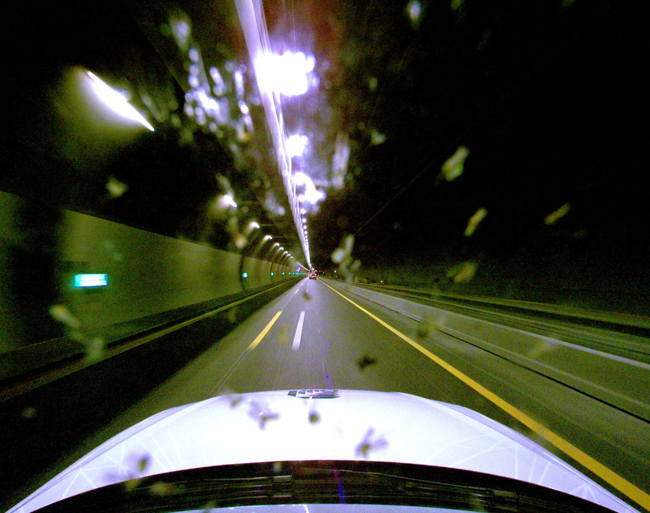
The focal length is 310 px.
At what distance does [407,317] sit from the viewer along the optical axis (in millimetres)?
10407

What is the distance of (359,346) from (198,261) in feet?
41.0

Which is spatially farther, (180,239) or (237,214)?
(237,214)

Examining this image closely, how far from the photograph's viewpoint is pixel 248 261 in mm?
29120

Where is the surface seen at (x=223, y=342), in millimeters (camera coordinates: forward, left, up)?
(6785, 2299, -1910)

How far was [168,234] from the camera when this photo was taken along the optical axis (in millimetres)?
12376

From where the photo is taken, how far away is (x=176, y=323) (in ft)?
30.9

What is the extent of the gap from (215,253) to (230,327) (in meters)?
11.0

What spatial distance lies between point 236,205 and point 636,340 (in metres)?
16.5

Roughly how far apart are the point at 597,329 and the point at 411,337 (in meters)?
4.94

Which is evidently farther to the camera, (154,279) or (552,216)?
(552,216)

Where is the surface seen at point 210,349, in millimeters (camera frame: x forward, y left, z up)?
(6147, 2371, -1872)

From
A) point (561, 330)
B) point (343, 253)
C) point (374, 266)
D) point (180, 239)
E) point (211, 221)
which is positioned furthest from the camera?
point (343, 253)

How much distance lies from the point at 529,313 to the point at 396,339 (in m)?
6.96

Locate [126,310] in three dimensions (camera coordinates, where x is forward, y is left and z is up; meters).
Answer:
(9.36, 6.28, -1.69)

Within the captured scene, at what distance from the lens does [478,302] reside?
49.5 feet

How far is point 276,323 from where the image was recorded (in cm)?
937

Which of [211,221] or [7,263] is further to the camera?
[211,221]

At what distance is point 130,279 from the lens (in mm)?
9989

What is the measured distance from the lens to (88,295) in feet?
26.0

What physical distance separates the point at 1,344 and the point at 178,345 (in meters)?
3.03

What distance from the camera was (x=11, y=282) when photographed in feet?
19.2

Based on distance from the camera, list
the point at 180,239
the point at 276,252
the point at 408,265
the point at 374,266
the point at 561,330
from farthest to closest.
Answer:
the point at 374,266 > the point at 276,252 > the point at 408,265 > the point at 180,239 > the point at 561,330
